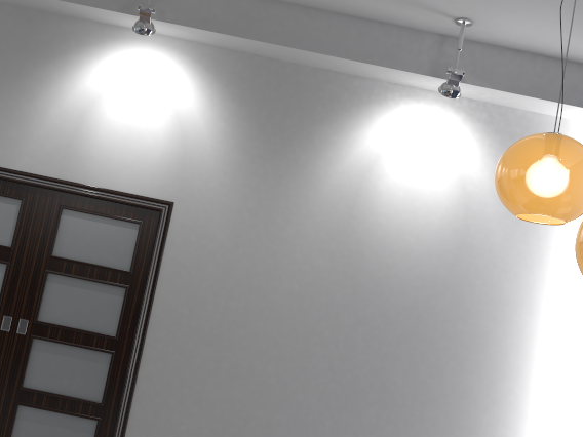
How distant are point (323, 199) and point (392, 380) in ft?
4.30

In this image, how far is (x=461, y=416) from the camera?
6.23 meters

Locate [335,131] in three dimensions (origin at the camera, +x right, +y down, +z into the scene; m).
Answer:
(0.30, -0.60, 6.38)

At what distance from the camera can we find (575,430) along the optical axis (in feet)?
20.6

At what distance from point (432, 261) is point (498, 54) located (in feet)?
4.80

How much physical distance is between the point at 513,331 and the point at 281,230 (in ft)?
5.67

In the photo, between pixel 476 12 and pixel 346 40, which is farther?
pixel 346 40

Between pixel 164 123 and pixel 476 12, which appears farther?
pixel 164 123

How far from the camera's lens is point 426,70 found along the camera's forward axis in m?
6.18

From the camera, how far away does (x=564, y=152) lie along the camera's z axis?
3.14m

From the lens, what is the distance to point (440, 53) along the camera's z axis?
6.21m

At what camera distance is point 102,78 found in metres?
6.25

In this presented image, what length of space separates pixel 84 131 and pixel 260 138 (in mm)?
1213

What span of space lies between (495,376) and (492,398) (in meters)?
0.15

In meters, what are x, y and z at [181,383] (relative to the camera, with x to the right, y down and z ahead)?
(-0.74, 1.10, 6.06)

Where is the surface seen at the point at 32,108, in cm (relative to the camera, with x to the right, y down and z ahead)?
(-179, -76, 618)

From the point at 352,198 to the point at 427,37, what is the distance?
3.92ft

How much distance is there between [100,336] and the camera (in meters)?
6.06

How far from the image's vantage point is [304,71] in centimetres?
641

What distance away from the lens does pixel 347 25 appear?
6165mm
